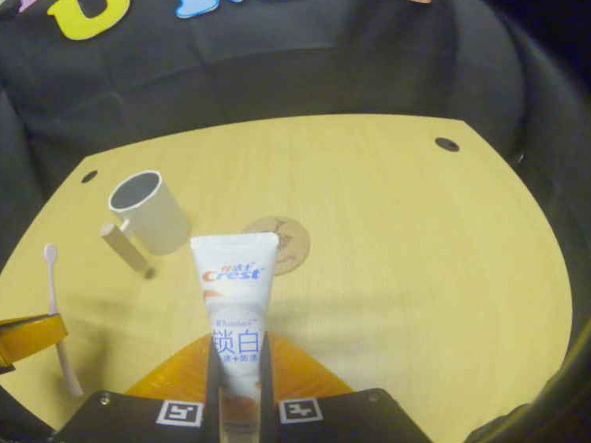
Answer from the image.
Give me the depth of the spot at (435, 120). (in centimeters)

~52.5 cm

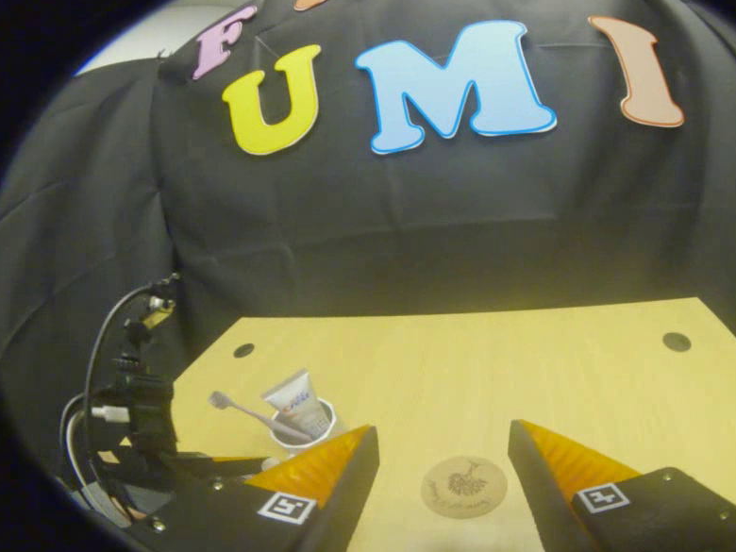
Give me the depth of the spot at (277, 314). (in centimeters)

~85.0 cm

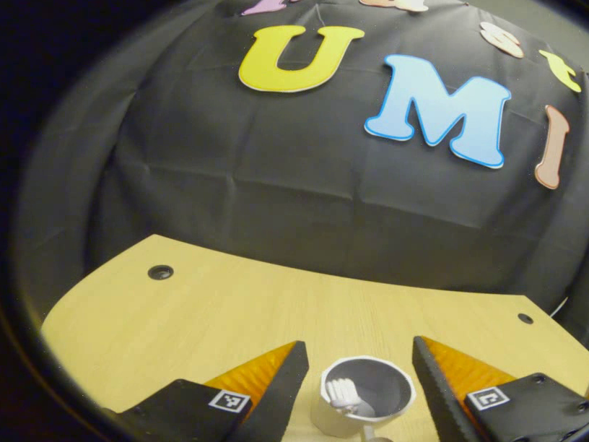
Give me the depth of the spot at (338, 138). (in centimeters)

~48.2 cm

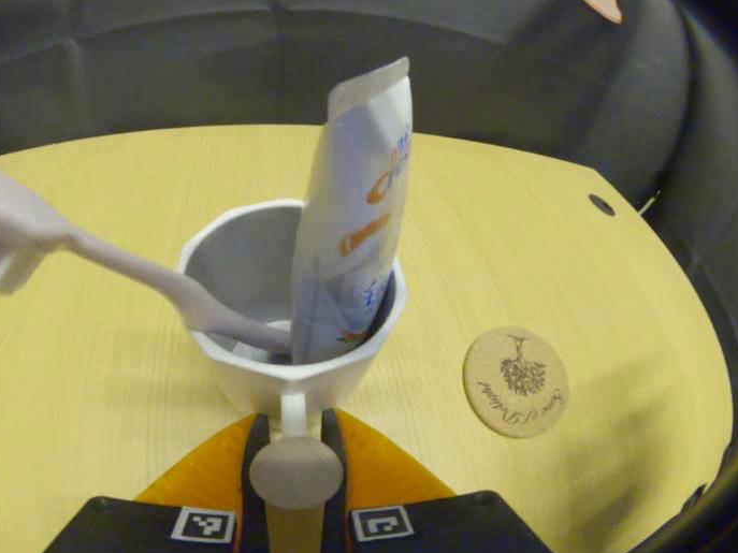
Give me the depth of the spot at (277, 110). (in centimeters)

~43.3 cm

